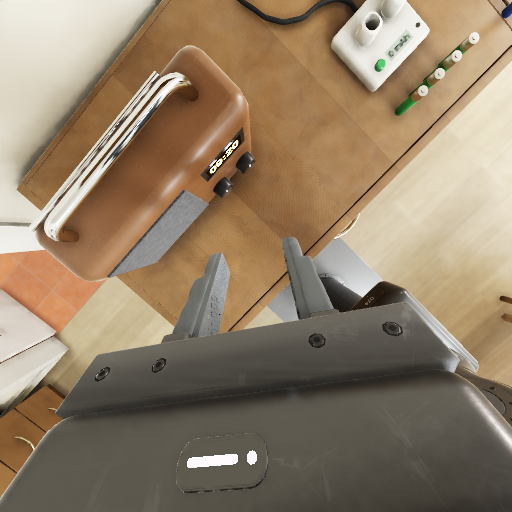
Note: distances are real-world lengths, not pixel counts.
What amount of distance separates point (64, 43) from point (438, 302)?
70.90 inches

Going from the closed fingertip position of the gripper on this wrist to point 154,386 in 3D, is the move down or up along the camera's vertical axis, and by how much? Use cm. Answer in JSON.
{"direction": "down", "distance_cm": 3.8}

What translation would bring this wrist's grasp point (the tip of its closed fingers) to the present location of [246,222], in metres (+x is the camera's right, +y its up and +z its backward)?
(-0.015, 0.059, -0.198)

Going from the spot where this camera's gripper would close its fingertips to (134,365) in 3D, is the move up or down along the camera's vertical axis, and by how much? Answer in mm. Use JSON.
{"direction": "down", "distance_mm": 36}

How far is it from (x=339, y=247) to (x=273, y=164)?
68.4cm

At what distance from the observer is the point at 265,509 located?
0.034m

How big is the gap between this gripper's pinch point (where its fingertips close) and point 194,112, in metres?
0.148

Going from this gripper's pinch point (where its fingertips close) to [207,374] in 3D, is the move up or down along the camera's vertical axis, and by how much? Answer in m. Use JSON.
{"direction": "down", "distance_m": 0.034}

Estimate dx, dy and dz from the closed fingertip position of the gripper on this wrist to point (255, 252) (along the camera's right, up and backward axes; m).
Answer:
(0.000, 0.007, -0.204)

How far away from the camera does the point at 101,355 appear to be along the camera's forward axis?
75 millimetres

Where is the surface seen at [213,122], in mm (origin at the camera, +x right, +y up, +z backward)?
(-40, 125, -190)

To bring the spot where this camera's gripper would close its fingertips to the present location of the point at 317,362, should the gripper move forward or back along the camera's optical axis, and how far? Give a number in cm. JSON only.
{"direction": "back", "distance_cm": 10.1}

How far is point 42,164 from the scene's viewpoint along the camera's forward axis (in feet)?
1.122

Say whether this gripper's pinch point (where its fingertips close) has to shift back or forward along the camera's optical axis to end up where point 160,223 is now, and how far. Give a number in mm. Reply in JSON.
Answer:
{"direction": "forward", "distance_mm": 71}

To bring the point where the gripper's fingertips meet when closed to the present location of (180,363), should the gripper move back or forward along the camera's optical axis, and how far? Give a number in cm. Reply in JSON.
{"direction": "back", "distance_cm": 9.1}

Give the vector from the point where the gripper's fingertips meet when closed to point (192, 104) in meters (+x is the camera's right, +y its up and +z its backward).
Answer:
(-0.057, 0.140, -0.032)

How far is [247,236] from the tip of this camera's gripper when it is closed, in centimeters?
20.4

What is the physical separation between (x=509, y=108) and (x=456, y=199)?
54.2 centimetres

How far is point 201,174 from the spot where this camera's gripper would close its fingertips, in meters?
0.123

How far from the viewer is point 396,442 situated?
0.037 m
